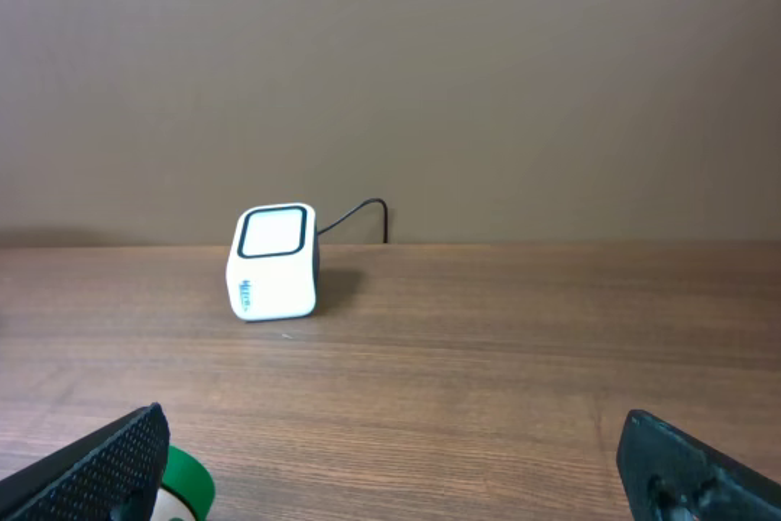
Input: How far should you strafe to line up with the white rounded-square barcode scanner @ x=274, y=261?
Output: left by 12.5 centimetres
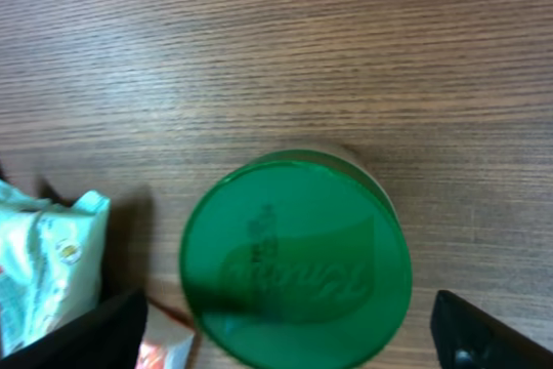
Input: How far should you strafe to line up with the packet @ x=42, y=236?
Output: left by 12.1 centimetres
